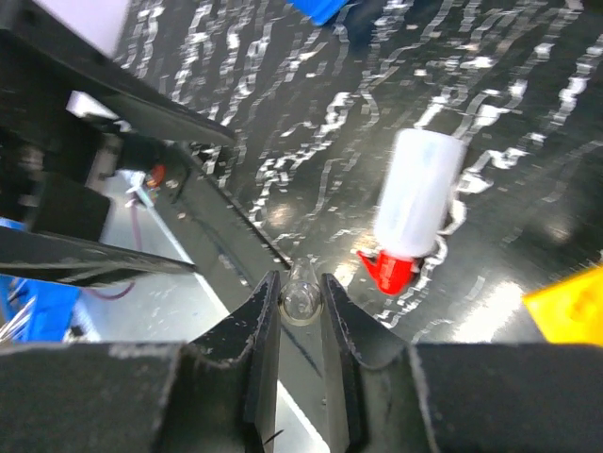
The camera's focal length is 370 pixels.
<question>At what distance from the camera does the point at (421, 197) appear?
(A) 25.5 inches
(B) 12.3 inches</question>
<answer>B</answer>
<question>what depth is the point at (263, 172) at
(A) 19.2 inches
(B) 41.0 inches
(C) 9.0 inches</question>
<answer>A</answer>
<question>camera to the point at (236, 40) distance pls
(A) 14.4 inches
(B) 20.4 inches
(C) 10.2 inches</question>
<answer>B</answer>
